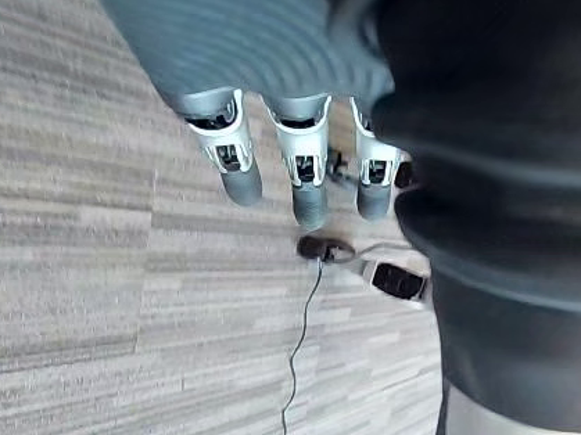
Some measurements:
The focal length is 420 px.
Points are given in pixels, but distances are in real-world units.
Q1. Distance between the spot at (182, 187) and the spot at (99, 100) please
A1. approx. 15.1 cm

Q2. What is the distance between the camera and the spot at (182, 187)?
A2. approx. 67.3 cm

Q3. Which is the far one, the spot at (217, 229) or the spot at (470, 270)?
A3. the spot at (217, 229)

